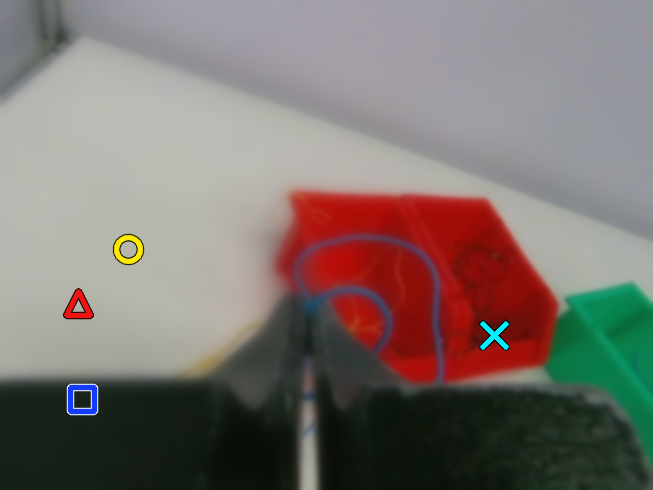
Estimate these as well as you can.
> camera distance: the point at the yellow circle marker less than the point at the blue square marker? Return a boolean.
false
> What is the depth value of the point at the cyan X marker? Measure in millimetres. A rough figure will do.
453 mm
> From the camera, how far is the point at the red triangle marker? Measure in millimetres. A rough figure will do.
349 mm
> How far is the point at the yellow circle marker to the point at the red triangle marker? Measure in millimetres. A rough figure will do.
66 mm
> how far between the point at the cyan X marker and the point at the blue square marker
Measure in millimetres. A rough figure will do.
469 mm
